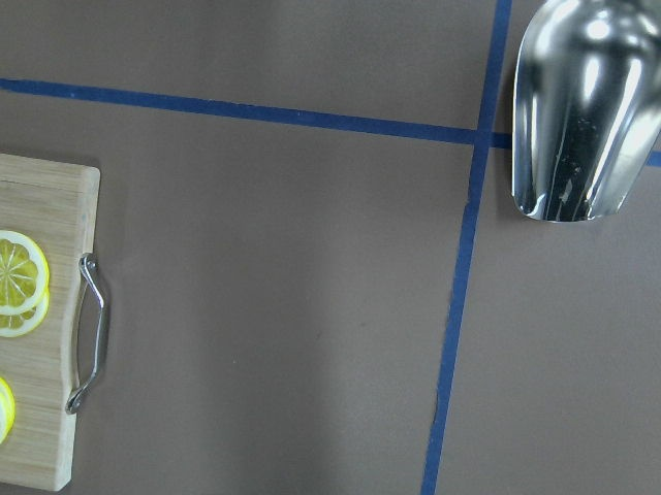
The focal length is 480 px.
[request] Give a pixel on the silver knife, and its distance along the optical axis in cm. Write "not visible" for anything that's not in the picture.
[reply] not visible
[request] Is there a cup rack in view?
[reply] No.
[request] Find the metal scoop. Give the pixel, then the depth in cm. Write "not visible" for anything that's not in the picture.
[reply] <584, 114>, 29.4 centimeters
